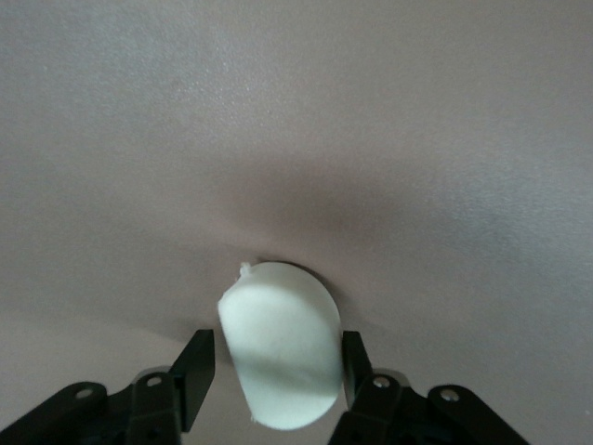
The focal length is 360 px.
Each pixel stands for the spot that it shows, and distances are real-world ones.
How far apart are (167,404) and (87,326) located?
3.22 inches

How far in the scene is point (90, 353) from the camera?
0.159 m

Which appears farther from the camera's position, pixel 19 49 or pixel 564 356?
pixel 564 356

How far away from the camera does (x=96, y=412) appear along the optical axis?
0.102 m

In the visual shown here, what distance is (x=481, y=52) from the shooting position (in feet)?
0.425

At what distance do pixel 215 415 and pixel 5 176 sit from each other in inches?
5.30

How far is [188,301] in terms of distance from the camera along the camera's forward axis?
0.153 meters

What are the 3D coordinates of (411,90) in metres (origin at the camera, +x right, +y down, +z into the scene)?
(0.042, -0.049, 0.133)

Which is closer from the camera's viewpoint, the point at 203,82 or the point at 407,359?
the point at 203,82

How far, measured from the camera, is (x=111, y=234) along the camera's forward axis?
147 mm

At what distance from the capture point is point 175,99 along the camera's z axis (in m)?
0.135

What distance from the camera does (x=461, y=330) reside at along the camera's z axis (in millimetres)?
154

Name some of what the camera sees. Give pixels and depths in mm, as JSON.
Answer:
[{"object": "bun", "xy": [283, 356], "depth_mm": 131}]

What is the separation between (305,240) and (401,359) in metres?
0.069

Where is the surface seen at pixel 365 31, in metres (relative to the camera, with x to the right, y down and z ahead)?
(0.025, -0.068, 0.128)

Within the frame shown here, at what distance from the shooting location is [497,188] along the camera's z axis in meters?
0.140

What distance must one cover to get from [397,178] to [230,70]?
0.075m
